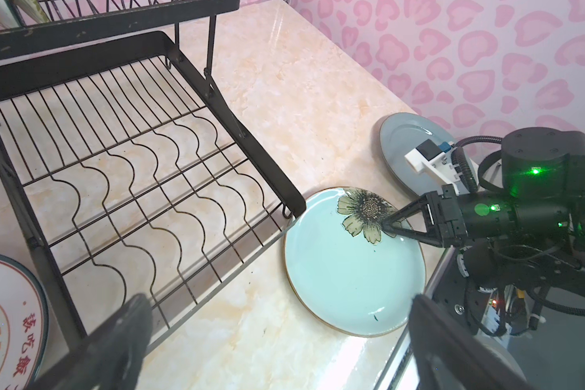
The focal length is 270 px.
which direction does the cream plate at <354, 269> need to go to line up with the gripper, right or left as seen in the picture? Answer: left
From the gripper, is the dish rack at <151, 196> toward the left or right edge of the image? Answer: left
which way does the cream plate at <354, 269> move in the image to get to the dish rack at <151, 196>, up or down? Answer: up
